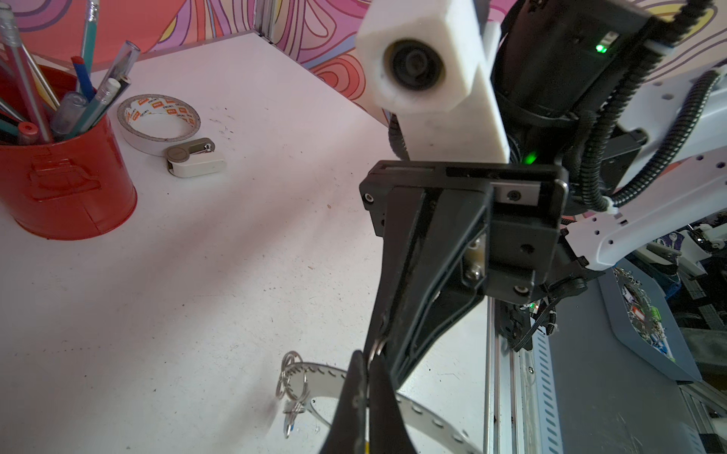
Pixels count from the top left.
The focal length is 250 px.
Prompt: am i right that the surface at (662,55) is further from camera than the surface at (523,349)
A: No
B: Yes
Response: A

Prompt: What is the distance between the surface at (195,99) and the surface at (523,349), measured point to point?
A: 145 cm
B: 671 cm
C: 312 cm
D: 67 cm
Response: D

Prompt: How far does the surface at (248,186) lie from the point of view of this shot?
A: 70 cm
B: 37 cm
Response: B

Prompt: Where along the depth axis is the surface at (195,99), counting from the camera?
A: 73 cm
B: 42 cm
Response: B

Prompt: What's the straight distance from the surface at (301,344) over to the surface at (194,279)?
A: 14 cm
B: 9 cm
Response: A

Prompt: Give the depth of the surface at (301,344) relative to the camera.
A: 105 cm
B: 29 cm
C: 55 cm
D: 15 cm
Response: B

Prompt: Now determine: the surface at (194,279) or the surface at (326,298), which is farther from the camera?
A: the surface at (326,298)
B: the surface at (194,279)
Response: A

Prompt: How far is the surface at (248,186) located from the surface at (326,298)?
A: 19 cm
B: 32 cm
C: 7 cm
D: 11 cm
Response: A

